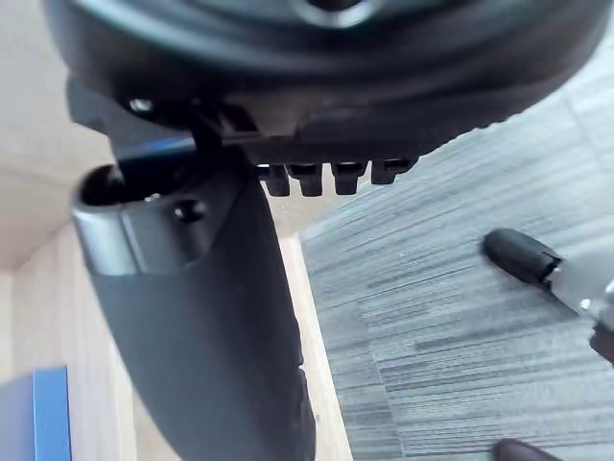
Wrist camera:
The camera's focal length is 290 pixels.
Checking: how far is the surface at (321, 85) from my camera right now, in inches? Around 1.9 in.
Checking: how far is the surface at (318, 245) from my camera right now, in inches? Around 29.5 in.
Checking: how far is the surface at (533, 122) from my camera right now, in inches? Around 21.3 in.
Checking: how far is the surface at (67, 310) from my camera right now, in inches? Around 15.6 in.
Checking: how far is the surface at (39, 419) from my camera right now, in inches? Around 13.3 in.
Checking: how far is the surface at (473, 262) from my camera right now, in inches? Around 22.2 in.
